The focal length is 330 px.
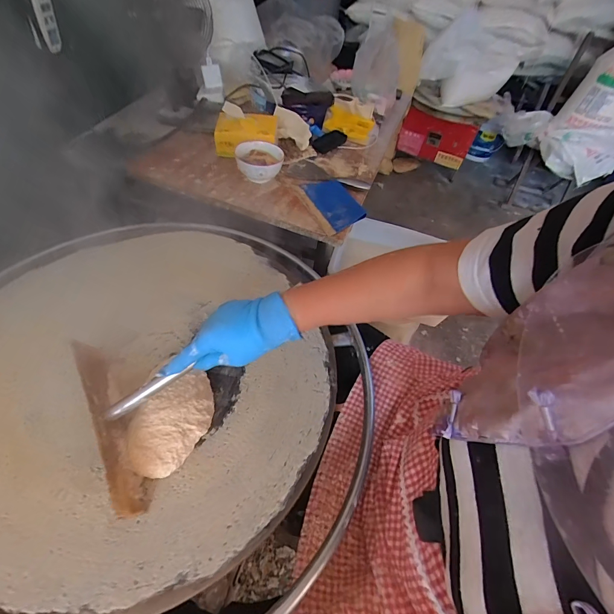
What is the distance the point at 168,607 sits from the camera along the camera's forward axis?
33.9 centimetres

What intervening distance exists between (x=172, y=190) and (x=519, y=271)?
80.5 centimetres

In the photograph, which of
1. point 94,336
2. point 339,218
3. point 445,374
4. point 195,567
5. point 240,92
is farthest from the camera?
point 240,92

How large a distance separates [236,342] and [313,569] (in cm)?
29.1

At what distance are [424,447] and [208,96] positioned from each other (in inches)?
43.57

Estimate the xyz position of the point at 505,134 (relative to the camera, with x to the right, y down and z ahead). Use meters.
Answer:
(0.945, -0.819, 1.590)

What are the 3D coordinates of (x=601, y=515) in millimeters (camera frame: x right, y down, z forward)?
(158, 112, 179)

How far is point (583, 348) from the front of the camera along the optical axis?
22.2 centimetres

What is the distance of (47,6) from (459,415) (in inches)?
48.83

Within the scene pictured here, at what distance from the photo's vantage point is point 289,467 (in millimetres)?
431

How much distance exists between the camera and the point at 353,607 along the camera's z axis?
1.360ft

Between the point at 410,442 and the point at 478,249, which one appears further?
the point at 410,442

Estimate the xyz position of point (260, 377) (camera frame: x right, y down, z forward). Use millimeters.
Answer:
(-70, 107, 503)

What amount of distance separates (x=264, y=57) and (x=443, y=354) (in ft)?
4.251

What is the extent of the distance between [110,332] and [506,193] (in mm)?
2150

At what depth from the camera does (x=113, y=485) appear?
35.4cm

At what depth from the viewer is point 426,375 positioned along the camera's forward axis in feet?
1.933

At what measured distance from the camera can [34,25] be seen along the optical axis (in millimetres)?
782

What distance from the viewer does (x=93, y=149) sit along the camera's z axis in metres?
1.008

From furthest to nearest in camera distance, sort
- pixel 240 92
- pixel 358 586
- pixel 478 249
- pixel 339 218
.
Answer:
1. pixel 240 92
2. pixel 339 218
3. pixel 358 586
4. pixel 478 249

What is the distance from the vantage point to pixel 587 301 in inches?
8.45

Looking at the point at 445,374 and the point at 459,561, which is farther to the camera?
the point at 445,374

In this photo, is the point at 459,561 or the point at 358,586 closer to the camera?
the point at 459,561
